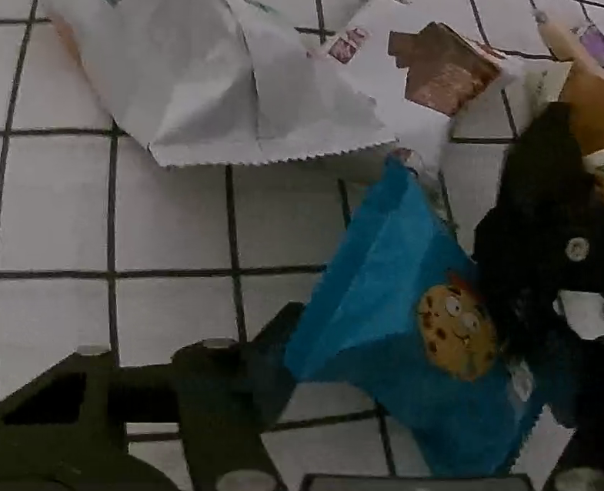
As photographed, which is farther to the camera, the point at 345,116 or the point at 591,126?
the point at 591,126

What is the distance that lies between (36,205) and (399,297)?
0.11 metres

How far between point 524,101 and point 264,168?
118mm

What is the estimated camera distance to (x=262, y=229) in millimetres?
179

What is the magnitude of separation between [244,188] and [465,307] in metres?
0.08

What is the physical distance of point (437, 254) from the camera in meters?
0.14

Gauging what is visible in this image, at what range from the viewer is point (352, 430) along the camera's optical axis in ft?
0.54

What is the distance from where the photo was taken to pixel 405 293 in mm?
125

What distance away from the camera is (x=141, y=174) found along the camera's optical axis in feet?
0.57

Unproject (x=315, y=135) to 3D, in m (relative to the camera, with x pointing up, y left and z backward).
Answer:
(0.029, -0.003, -0.148)

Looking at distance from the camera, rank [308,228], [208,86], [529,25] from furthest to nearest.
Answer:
[529,25]
[308,228]
[208,86]

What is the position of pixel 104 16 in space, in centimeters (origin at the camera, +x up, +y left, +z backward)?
(6.8, 6.4, -16.3)

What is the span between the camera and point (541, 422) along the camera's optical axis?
0.586ft

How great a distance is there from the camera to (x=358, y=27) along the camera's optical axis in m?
0.19

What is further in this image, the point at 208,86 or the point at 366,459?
the point at 366,459

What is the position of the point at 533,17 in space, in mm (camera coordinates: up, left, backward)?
(111, -110, -249)

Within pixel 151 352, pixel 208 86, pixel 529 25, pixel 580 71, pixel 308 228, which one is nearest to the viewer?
pixel 208 86

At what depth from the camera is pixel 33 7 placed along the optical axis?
0.18 metres

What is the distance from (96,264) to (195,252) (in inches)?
1.20

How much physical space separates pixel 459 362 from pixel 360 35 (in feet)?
0.37

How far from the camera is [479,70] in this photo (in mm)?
188

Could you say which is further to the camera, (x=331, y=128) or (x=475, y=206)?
(x=475, y=206)
